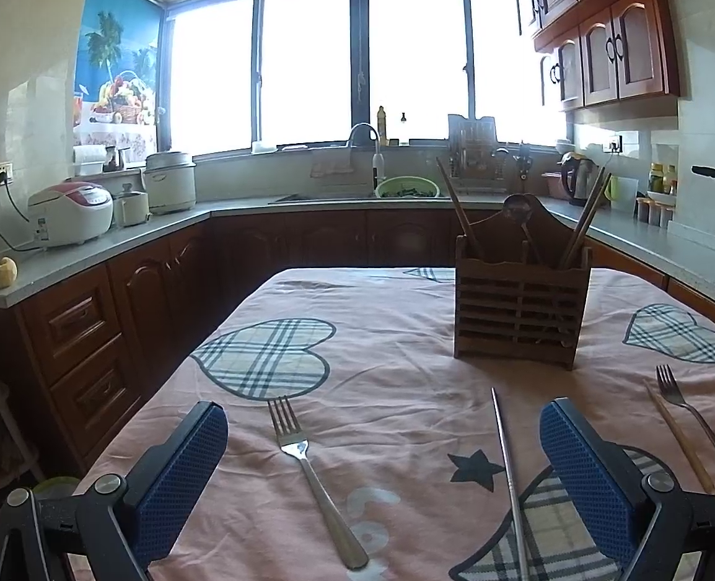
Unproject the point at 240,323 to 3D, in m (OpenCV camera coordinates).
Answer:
(-0.180, 0.050, 0.577)

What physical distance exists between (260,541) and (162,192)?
1774 millimetres

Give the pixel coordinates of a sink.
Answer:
[324,197]

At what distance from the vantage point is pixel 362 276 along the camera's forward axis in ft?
2.518

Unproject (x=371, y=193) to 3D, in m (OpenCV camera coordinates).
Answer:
(0.072, -0.519, 2.038)

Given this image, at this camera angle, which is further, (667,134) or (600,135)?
(600,135)

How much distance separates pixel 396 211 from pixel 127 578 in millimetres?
1640

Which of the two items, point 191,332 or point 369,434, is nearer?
point 369,434

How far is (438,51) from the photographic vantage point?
2.011 m

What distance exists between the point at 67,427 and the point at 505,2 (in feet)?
9.793

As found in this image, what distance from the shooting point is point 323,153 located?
2.102 m

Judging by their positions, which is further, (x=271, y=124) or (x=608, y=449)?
(x=271, y=124)

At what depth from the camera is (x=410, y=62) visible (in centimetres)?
204.6

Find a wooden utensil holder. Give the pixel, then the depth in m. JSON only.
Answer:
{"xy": [521, 303], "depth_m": 0.397}

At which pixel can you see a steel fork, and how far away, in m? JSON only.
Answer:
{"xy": [316, 479], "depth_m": 0.278}

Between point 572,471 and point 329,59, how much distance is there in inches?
96.78

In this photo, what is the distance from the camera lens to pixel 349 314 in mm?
591

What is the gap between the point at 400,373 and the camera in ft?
1.392

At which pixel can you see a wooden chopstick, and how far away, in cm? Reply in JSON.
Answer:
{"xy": [680, 438], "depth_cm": 24.4}

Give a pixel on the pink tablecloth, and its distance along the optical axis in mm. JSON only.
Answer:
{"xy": [409, 402], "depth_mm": 373}

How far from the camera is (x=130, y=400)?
111.4cm

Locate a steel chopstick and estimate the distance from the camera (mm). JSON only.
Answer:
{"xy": [512, 489], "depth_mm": 246}

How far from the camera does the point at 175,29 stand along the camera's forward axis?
194.7cm
